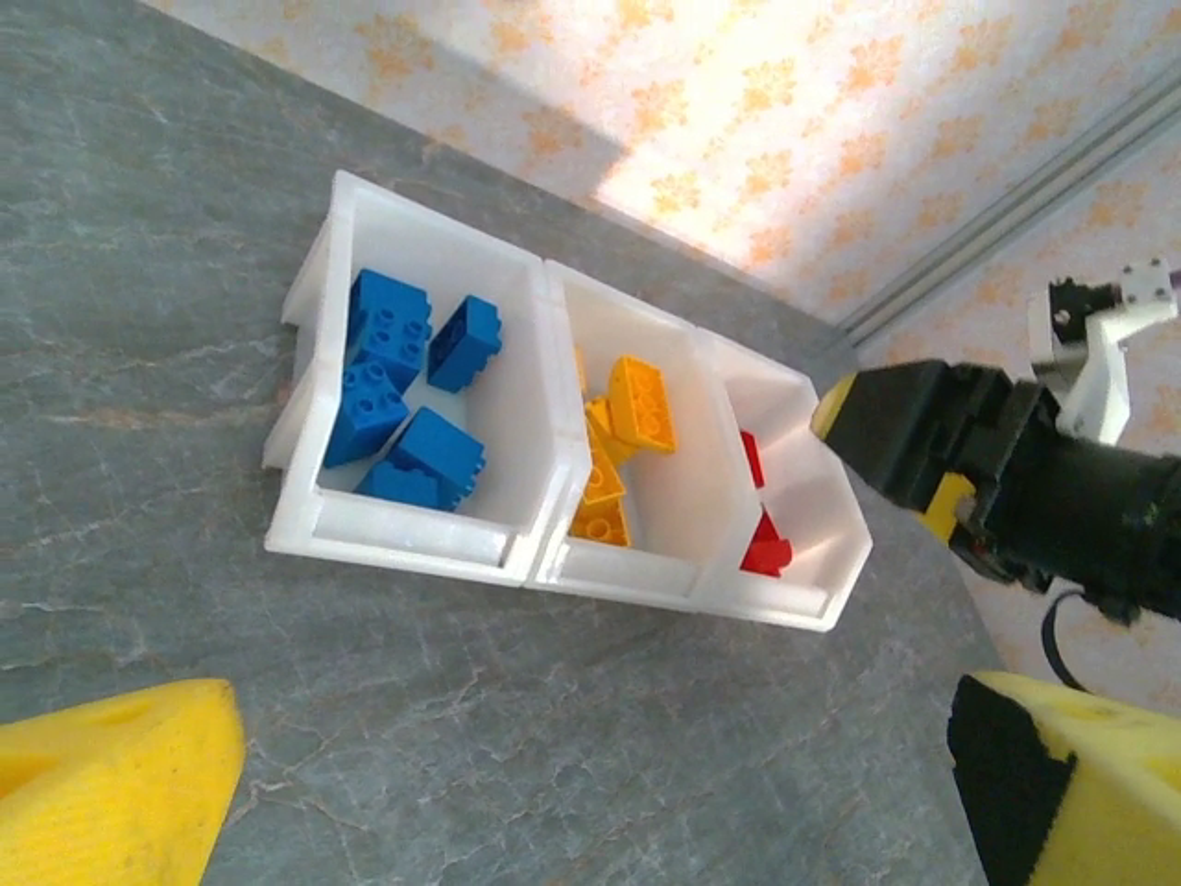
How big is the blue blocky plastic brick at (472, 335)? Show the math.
Physical size ~ 5.6 cm
Opposite edges: (435, 384), (495, 307)
Size in pixels = sqrt((495 - 435)**2 + (384 - 307)**2) = 98 px
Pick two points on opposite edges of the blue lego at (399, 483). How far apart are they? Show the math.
Physical size ~ 3.4 cm
Opposite edges: (366, 475), (438, 492)
Size in pixels = sqrt((438 - 366)**2 + (492 - 475)**2) = 74 px
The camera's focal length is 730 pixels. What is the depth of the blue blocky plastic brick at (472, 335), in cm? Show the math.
Depth = focal length * physical size / size in pixels = 730 * 5.6 / 98 = 41.7 cm
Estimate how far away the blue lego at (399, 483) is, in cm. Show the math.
Depth = focal length * physical size / size in pixels = 730 * 3.4 / 74 = 33.5 cm
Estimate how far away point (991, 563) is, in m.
0.299
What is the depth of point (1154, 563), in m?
0.248
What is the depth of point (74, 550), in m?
0.269
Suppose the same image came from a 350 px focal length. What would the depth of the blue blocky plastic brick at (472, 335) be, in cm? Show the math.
Depth = focal length * physical size / size in pixels = 350 * 5.6 / 98 = 20.0 cm
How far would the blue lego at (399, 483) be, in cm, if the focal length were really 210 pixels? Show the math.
Depth = focal length * physical size / size in pixels = 210 * 3.4 / 74 = 9.6 cm
